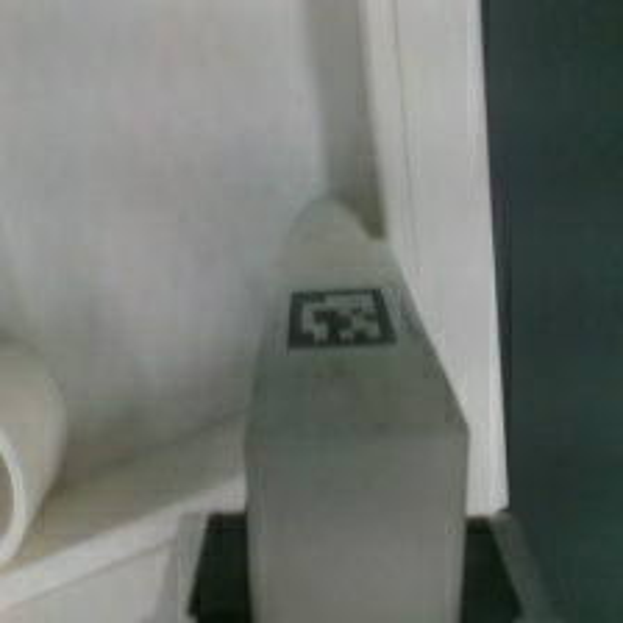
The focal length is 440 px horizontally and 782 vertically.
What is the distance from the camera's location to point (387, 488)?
0.192 feet

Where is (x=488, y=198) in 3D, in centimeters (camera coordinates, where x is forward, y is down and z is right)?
(12.0, -1.7, 4.7)

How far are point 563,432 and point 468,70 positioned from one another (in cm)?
9.5

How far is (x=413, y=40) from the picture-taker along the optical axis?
11.3 cm

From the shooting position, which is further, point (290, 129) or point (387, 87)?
point (290, 129)

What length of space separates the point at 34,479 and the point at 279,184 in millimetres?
96

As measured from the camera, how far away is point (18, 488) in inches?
5.34

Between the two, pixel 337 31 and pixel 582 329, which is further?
pixel 582 329

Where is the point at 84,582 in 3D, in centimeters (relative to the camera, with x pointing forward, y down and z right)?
(14.3, 5.0, -7.5)

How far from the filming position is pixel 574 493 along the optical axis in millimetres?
169

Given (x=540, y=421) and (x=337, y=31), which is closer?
(x=337, y=31)

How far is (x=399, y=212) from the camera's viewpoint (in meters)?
0.121

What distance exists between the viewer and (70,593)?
144mm

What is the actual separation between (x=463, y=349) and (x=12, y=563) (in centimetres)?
15.0

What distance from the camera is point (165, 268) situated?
0.150 metres

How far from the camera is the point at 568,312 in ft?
0.510

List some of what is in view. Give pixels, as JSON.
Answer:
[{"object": "leg", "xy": [346, 418]}]

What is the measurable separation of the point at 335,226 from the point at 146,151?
6.3 centimetres
